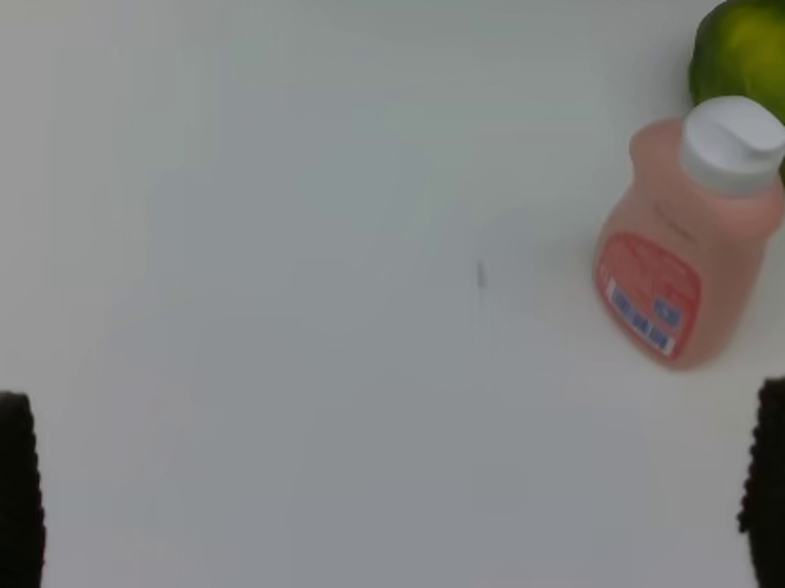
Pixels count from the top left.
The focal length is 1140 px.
- the pink bottle at [686, 243] L/R of the jaws: right
- end effector approach offset of the pink bottle at [686, 243]: 20 centimeters
